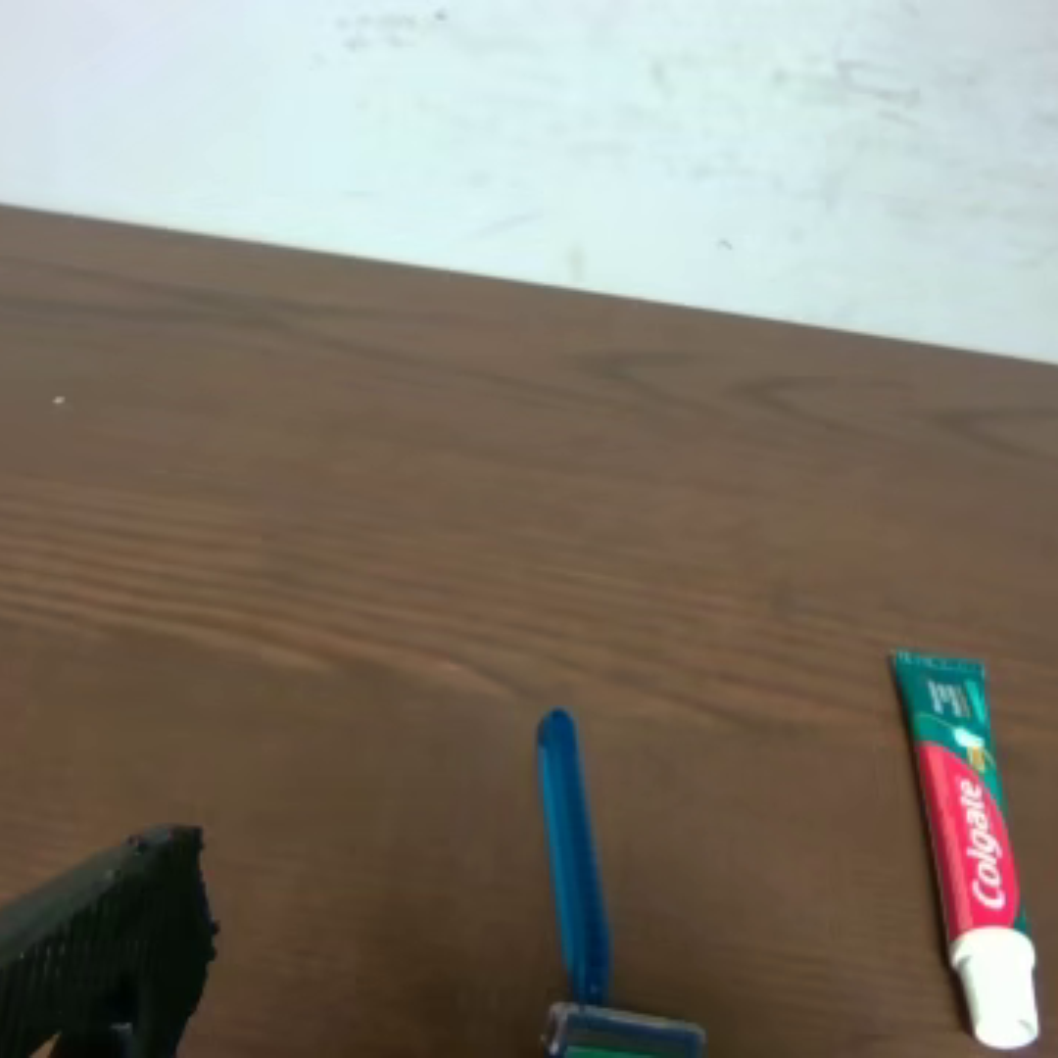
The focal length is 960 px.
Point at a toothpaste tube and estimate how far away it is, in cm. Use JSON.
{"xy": [941, 680], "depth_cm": 34.0}
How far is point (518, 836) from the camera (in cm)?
27.9
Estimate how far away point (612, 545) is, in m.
0.40
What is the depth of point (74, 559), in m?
0.34
